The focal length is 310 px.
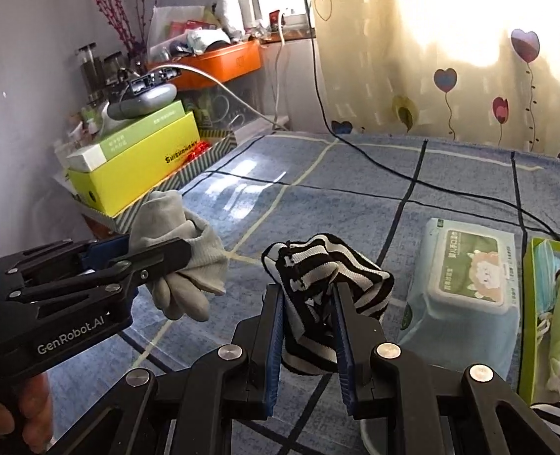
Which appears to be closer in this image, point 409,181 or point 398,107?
point 409,181

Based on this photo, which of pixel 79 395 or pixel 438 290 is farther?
pixel 79 395

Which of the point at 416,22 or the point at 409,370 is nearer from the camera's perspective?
the point at 409,370

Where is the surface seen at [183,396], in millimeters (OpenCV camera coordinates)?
(-25, 42, 64)

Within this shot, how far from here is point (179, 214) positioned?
18.8 centimetres

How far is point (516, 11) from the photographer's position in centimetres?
30.3

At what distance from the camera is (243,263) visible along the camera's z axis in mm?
351

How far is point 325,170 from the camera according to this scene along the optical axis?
487 mm

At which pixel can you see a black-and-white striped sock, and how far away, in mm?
(330, 278), 116 mm

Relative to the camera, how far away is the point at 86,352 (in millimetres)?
278

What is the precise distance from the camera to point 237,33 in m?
0.634

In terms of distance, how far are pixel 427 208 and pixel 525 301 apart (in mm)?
175

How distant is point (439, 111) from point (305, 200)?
316 mm

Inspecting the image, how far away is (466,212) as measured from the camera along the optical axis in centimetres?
34.0

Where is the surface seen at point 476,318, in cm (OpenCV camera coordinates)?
(13.1, 6.4, 16.8)

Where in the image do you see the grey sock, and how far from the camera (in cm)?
(187, 268), 17.7 cm

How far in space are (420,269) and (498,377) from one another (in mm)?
179

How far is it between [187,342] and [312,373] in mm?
191

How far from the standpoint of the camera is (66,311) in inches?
3.63

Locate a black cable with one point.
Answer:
[404,176]

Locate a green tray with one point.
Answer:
(531, 313)
